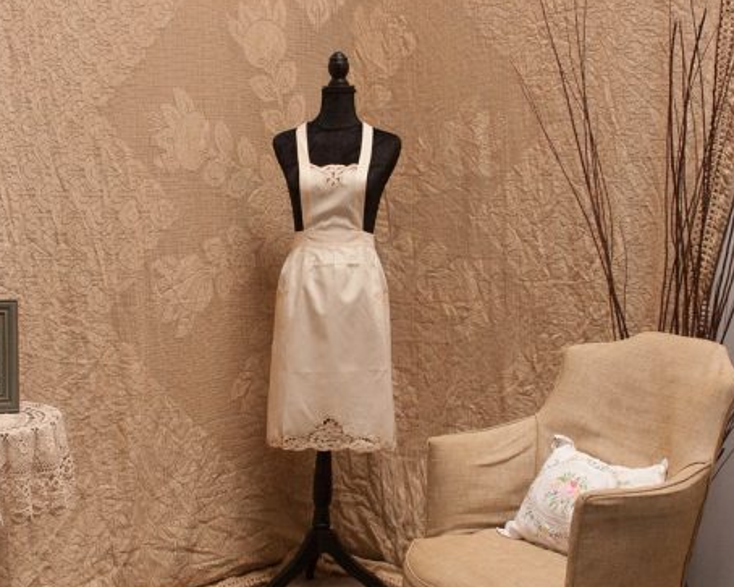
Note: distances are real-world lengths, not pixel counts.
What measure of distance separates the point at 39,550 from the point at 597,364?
4.95 ft

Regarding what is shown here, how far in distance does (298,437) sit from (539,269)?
0.83 metres

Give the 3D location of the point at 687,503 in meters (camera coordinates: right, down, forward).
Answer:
(0.66, 0.43, 2.23)

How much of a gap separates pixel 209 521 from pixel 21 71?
139 cm

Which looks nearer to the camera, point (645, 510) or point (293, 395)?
point (645, 510)

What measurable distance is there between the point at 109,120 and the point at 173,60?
278 millimetres

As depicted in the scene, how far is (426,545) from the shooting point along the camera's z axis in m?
2.47

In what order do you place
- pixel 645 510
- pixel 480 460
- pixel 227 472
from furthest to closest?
pixel 227 472
pixel 480 460
pixel 645 510

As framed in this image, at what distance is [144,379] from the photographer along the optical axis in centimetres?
301

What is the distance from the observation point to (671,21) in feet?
9.25

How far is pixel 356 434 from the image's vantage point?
2.93 m

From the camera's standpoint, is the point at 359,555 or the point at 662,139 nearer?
the point at 662,139

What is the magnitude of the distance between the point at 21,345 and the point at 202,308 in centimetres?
57

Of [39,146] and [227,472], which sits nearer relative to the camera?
[39,146]

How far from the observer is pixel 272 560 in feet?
11.1

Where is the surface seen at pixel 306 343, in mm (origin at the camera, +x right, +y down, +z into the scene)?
(-164, 136, 2930)

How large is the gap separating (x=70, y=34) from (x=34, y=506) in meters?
1.24

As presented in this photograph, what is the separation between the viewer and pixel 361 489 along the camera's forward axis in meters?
3.43

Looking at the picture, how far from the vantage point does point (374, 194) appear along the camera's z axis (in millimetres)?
2987

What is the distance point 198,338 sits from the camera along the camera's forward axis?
313 centimetres

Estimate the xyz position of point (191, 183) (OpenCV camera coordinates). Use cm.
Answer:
(-50, -31, 309)

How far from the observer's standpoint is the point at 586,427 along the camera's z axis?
8.65 feet

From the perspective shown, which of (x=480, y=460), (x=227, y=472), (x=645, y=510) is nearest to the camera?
(x=645, y=510)
